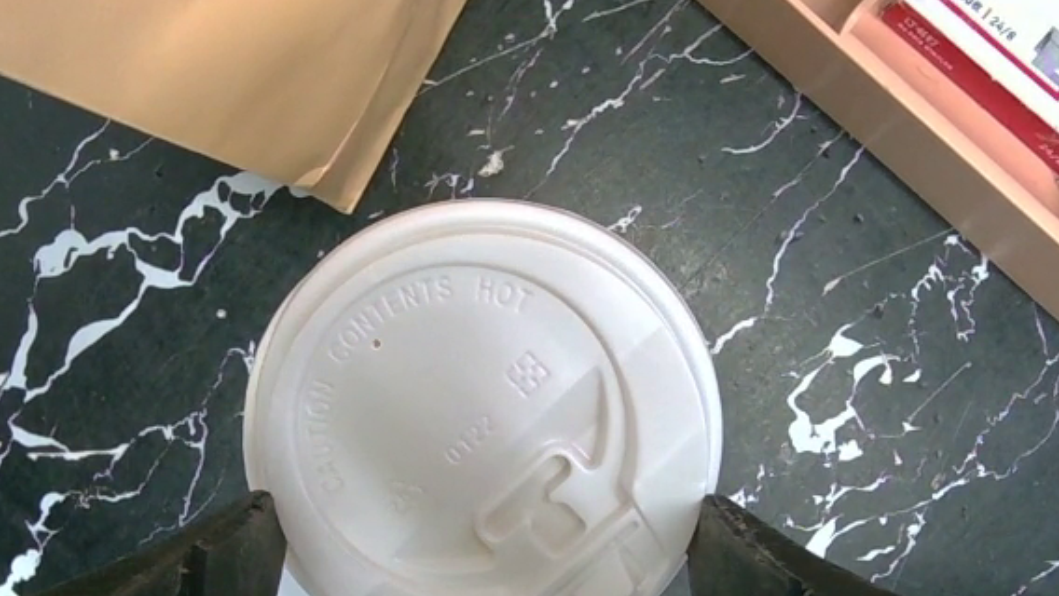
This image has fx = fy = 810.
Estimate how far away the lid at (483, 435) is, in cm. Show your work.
Actual size: about 8.3 cm
Opposite edges: (285, 529), (700, 333)
Apparent size = sqrt((700 - 285)^2 + (529 - 333)^2) = 459 px
Distance from the camera = focal length * actual size / apparent size = 810 * 8.3 / 459 = 14.6 cm
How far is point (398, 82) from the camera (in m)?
0.23
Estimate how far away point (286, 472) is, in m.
0.15
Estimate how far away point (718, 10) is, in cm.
23.9
